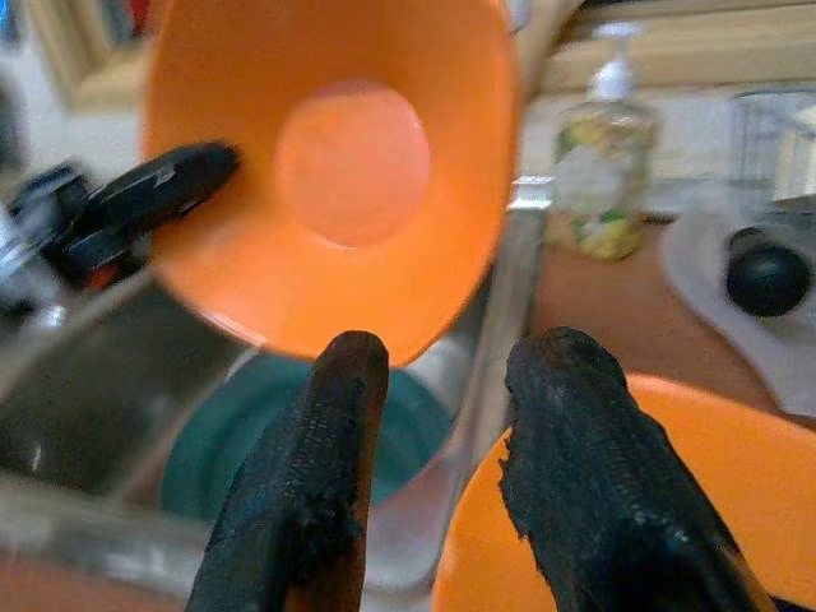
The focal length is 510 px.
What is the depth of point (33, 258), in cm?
24.3
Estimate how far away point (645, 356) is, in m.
0.332
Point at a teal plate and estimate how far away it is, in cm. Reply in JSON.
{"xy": [222, 432], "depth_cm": 45.9}
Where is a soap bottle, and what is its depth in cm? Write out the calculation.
Location: (607, 134)
Edges: (559, 133), (653, 146)
Apparent span = √((653 - 559)² + (146 - 133)²) = 95 px
Real span ≈ 7.7 cm
Depth = focal length · real span / apparent span = 510 · 7.7 / 95 = 41.3 cm
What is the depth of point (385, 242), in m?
0.298
